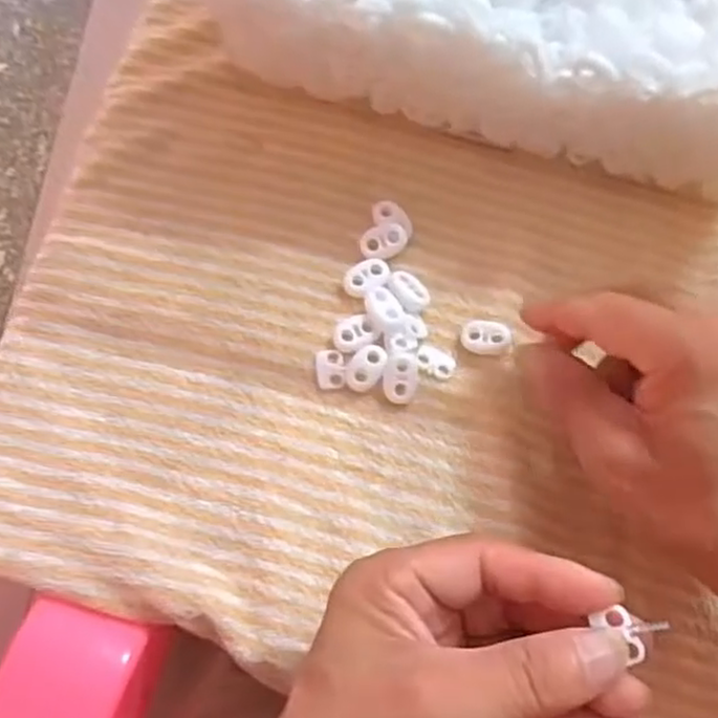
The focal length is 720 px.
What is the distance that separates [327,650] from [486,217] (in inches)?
8.65

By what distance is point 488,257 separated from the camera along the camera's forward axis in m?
0.345

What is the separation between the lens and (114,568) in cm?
28.3

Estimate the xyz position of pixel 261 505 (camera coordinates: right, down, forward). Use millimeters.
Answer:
(-40, 61, 297)

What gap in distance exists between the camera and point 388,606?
0.226 meters

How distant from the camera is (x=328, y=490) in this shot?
303 mm

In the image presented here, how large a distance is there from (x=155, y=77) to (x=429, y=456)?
22.9cm

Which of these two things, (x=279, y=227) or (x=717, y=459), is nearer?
(x=717, y=459)

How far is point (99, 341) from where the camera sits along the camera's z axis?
31.7 cm

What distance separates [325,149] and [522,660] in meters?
0.254

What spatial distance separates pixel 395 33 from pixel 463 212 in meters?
0.096

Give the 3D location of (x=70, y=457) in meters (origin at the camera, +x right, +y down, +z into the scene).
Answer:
(-0.120, 0.041, 0.299)

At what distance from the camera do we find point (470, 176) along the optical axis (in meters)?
0.361

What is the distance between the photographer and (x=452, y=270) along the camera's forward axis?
34.0 cm

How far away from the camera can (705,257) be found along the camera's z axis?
1.131 ft

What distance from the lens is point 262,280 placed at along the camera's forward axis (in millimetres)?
330

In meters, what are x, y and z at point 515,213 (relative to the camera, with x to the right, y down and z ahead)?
(0.078, -0.072, 0.356)

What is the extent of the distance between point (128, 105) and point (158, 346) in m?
0.126

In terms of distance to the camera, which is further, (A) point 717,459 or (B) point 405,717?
(A) point 717,459

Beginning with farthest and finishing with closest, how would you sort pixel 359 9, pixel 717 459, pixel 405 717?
pixel 359 9 > pixel 717 459 > pixel 405 717

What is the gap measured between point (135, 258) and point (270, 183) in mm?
74

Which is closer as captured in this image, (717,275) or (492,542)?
(492,542)

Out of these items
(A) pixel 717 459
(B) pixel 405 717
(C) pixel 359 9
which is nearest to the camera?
(B) pixel 405 717
